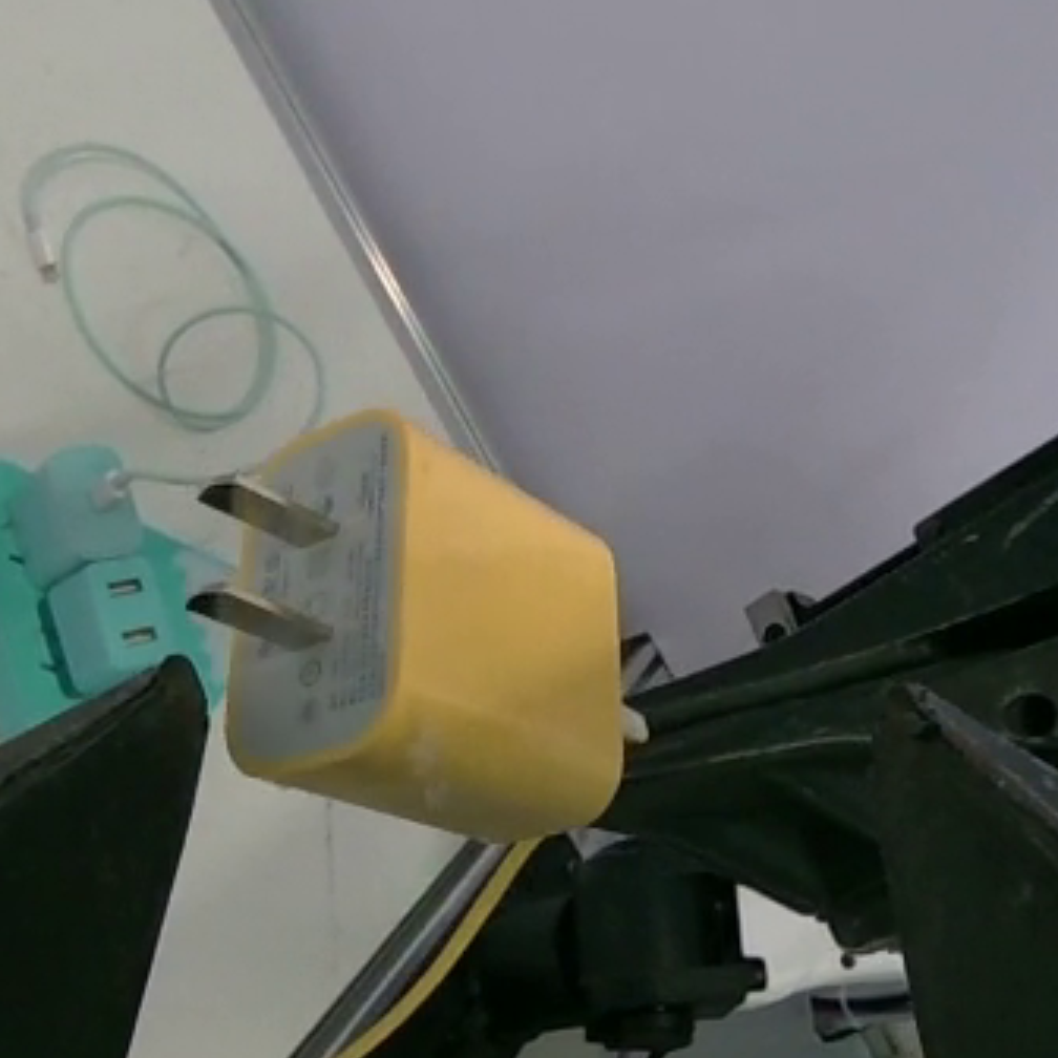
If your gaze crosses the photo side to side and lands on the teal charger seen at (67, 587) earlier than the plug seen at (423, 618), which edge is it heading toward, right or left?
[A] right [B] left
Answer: [A]
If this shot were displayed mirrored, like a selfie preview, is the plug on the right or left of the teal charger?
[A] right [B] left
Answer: [B]
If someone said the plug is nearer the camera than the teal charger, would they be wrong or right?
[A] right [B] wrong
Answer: [A]
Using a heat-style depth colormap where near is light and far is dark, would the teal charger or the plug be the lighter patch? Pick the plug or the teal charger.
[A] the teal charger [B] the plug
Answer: [B]
